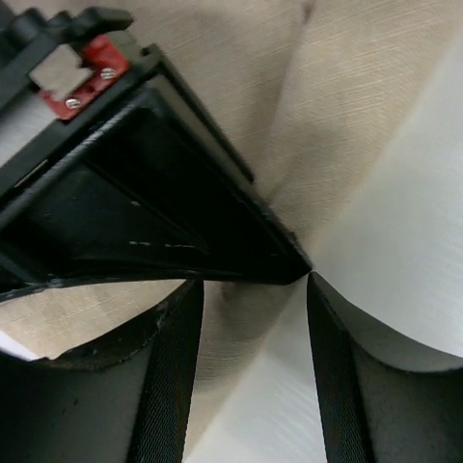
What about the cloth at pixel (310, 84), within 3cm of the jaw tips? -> No
